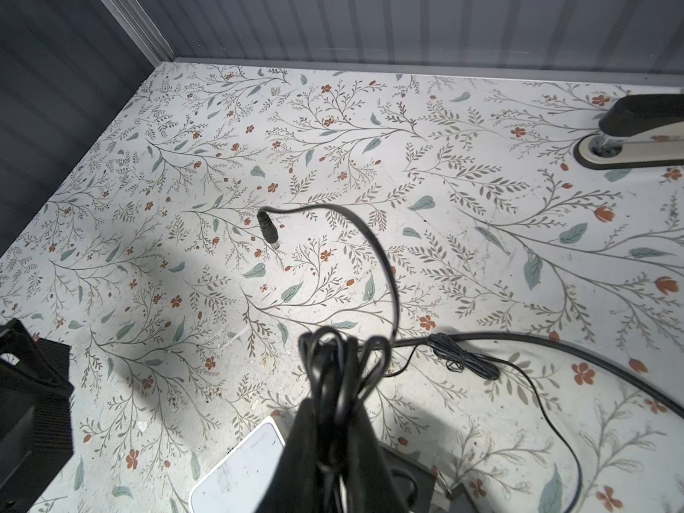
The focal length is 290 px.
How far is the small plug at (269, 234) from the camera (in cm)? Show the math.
Physical size ≈ 5.7 cm
Edges: (262, 210), (274, 249)
Size in the image = √((274 - 262)² + (249 - 210)²) = 41 px
Depth = focal length × physical size / size in the image = 290 × 5.7 / 41 = 40.3 cm
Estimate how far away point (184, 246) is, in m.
0.43
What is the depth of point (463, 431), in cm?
24.9
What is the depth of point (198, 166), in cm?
50.2
